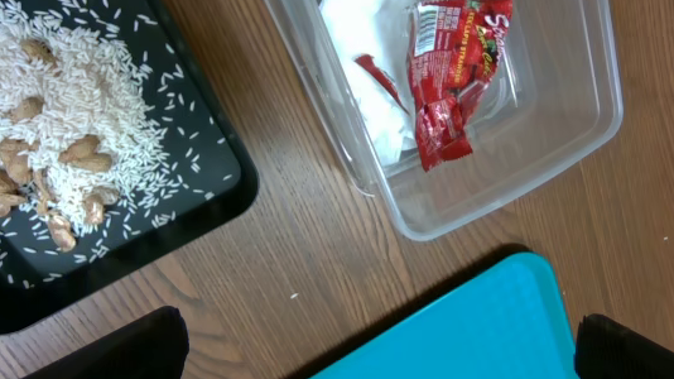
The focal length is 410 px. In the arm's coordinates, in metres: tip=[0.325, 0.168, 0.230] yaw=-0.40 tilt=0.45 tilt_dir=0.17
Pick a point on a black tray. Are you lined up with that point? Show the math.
Black tray: pixel (57, 279)
Where the gripper would land: (265, 165)
Offset right in the picture ≈ -0.142 m
Offset up in the picture ≈ -0.070 m
Picture right, in the arm's axes = (cos(yaw), sin(yaw)) = (cos(-0.40), sin(-0.40)) = (0.921, -0.389)
Picture up, in the arm's axes = (-sin(yaw), cos(yaw)) = (0.389, 0.921)
Move = offset right × picture right + offset up × picture up = -0.142 × (0.921, -0.389) + (-0.070) × (0.389, 0.921) = (-0.158, -0.009) m
Goal = tip + move = (0.325, 0.168) + (-0.158, -0.009) = (0.167, 0.159) m
Length of the move = √((-0.158)² + (-0.009)²) = 0.158 m
Lined up (within 0.02 m)? 0.158 ≥ 0.02, so no
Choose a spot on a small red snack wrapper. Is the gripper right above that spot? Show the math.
Small red snack wrapper: pixel (461, 25)
Where the gripper would land: (265, 165)
Offset right in the picture ≈ 0.121 m
Offset up in the picture ≈ 0.098 m
Picture right, in the arm's axes = (cos(yaw), sin(yaw)) = (cos(-0.40), sin(-0.40)) = (0.921, -0.389)
Picture up, in the arm's axes = (-sin(yaw), cos(yaw)) = (0.389, 0.921)
Move = offset right × picture right + offset up × picture up = 0.121 × (0.921, -0.389) + 0.098 × (0.389, 0.921) = (0.150, 0.043) m
Goal = tip + move = (0.325, 0.168) + (0.150, 0.043) = (0.475, 0.211) m
Length of the move = √(0.150² + 0.043²) = 0.156 m
Lined up (within 0.02 m)? 0.156 ≥ 0.02, so no
